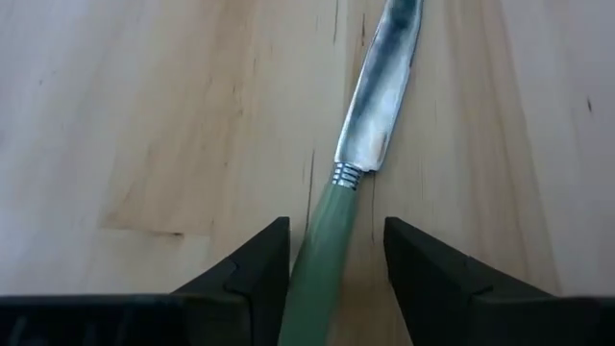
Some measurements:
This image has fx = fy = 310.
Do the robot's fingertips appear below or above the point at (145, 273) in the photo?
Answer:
above
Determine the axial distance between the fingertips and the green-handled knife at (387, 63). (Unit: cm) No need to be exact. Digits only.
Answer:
3
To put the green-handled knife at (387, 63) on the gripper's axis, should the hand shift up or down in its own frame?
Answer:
up
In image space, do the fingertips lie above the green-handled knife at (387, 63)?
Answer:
no
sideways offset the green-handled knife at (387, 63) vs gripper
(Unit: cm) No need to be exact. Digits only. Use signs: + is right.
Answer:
2
